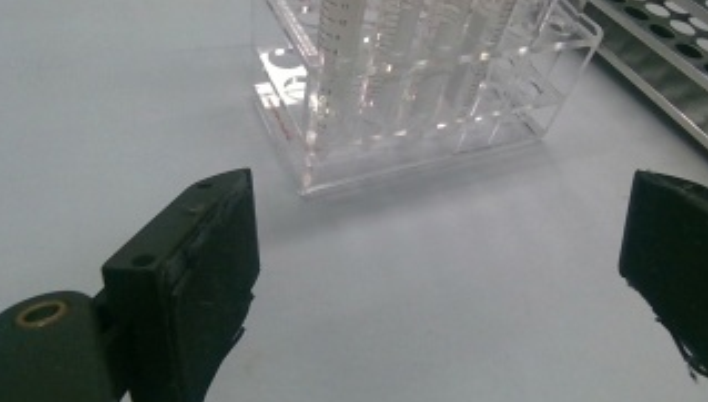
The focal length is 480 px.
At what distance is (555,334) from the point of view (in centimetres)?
20.0

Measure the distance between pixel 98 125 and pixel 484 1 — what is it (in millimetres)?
191

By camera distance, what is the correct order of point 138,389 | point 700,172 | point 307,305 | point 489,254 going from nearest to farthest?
point 138,389, point 307,305, point 489,254, point 700,172

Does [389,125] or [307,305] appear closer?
[307,305]

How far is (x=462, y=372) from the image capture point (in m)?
0.184

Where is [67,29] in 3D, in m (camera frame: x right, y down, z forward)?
(-0.165, -0.099, 0.289)

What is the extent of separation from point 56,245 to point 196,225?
0.500ft

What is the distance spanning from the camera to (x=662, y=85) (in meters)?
0.308

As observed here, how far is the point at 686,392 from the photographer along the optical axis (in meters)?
0.190

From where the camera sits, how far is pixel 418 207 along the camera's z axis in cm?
23.7

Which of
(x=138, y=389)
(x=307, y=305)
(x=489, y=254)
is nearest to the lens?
(x=138, y=389)

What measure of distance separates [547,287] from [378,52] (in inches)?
5.07

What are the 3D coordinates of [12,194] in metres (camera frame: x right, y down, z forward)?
(-0.142, -0.003, 0.212)

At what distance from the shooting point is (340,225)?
22.3 centimetres

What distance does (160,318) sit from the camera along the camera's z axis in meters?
0.068

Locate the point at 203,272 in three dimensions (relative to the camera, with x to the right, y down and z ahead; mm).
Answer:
(-23, 11, 76)

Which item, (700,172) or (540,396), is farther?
(700,172)

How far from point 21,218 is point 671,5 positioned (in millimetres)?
386

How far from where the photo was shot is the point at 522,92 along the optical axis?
0.242 m

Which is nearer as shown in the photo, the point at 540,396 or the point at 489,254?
the point at 540,396

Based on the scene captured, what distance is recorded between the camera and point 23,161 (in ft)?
0.734

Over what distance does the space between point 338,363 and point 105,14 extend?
0.259 m

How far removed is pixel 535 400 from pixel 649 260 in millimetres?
111
